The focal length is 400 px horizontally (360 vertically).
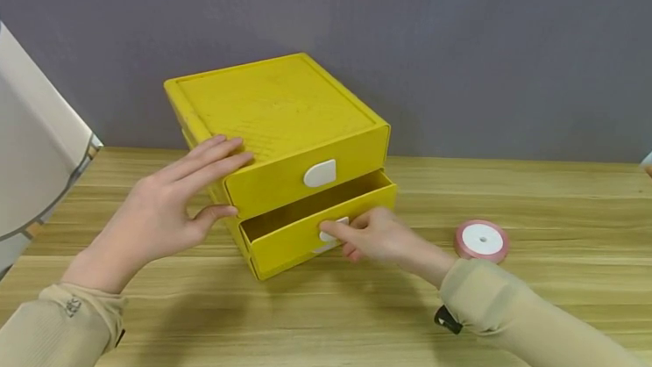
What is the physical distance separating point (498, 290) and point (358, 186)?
0.748 ft

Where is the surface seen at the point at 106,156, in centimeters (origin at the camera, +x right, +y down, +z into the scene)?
(-36.3, -5.1, 73.2)

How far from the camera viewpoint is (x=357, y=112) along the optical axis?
1.481 ft

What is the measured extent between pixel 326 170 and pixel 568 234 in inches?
16.40

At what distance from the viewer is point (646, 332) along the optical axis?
0.455 m

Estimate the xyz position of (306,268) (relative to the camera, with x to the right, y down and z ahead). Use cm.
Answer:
(-2.4, 12.9, 55.4)

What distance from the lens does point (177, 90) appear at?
1.590 ft

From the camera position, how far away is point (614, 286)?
50.0 centimetres

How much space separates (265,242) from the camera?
0.426 meters

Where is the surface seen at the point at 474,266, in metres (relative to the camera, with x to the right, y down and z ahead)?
(0.135, 0.084, 0.344)

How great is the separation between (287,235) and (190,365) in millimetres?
197

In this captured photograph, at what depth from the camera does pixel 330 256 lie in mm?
572

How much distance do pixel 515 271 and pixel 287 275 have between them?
31.9 centimetres

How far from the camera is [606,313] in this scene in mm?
478

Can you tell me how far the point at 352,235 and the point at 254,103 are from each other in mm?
201

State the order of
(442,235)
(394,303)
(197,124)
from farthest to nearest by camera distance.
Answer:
(442,235), (394,303), (197,124)

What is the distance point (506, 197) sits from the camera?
63.7cm

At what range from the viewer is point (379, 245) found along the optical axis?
0.395m

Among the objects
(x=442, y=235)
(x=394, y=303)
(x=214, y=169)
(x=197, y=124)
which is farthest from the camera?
(x=442, y=235)

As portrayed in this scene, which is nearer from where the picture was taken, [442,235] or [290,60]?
[290,60]

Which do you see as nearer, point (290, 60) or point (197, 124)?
point (197, 124)

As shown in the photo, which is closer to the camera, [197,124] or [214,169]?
[214,169]

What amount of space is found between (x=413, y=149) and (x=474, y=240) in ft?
0.753
